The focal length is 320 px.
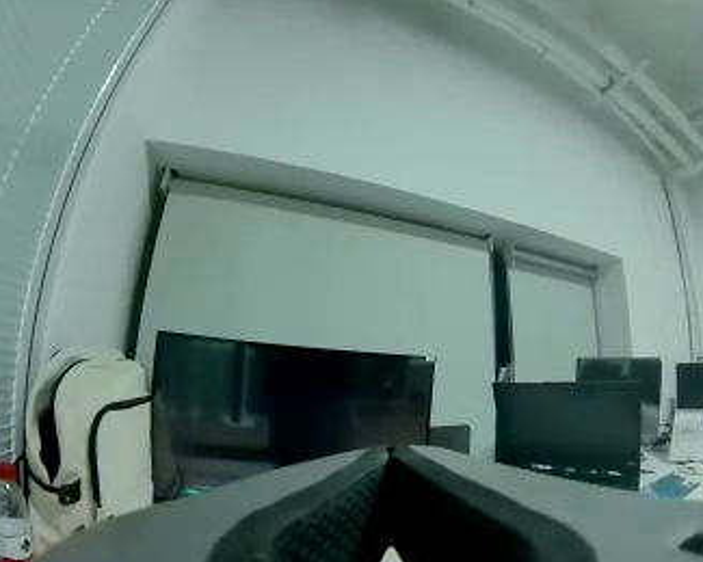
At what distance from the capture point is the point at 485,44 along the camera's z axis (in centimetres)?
158.2

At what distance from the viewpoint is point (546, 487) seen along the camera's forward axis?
6.4cm

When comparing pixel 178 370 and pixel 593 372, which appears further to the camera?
pixel 593 372

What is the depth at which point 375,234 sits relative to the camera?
47.87 inches

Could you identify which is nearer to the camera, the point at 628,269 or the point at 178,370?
the point at 178,370

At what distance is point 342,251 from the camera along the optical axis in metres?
1.160

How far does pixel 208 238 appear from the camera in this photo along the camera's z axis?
1035 mm

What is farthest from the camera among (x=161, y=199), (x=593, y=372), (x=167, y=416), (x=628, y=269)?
(x=628, y=269)

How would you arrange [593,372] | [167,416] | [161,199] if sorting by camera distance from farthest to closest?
[161,199] → [593,372] → [167,416]

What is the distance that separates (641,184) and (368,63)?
7.056ft

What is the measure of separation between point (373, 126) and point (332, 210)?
0.355 m

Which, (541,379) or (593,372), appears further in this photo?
(541,379)

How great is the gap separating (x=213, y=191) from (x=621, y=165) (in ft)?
8.217

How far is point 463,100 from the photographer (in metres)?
1.361

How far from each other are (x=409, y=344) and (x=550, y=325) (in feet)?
2.747

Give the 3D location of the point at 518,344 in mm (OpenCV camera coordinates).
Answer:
(754, 291, 1356)

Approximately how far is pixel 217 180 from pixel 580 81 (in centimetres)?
202.7

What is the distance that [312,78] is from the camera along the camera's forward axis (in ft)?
3.721

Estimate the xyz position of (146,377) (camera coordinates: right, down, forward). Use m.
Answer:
(-0.437, 0.200, 0.624)

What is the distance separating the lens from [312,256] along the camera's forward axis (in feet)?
3.689

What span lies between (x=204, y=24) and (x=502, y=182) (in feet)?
4.579

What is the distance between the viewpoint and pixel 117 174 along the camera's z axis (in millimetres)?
760

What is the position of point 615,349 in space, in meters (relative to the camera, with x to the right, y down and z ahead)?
(1.423, 0.369, 1.432)
